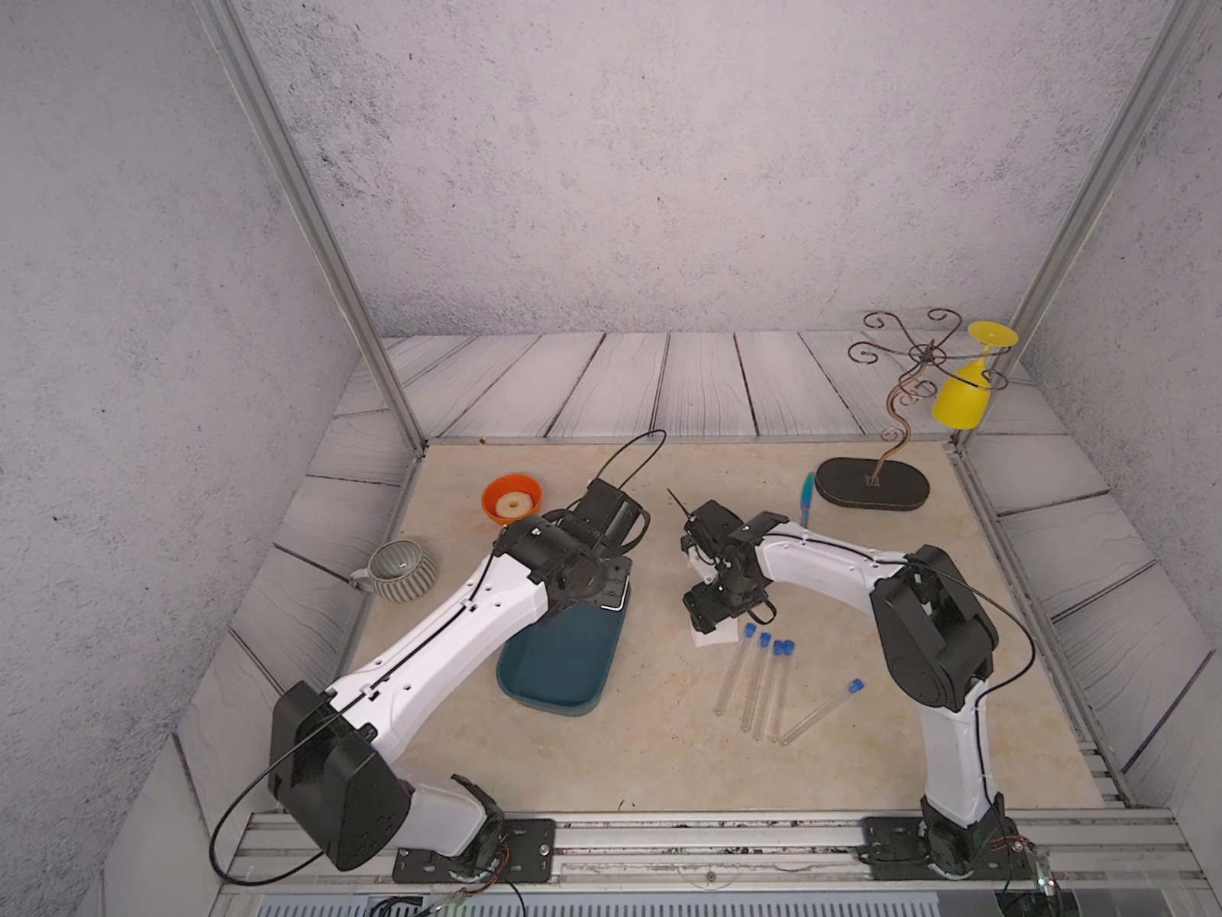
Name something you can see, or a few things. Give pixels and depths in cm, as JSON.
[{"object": "black metal cup stand", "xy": [925, 361], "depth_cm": 91.9}, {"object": "yellow plastic goblet", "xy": [961, 401], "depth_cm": 98.8}]
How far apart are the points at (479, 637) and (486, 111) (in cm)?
73.3
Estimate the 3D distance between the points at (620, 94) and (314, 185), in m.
0.483
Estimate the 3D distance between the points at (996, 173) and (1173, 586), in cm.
63.8
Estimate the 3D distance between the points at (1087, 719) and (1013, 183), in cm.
83.5
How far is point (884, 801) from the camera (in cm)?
78.9
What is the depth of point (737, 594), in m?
0.814
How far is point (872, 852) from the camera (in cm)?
73.8
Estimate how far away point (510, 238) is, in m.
0.948
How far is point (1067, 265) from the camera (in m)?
0.945
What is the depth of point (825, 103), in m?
0.800
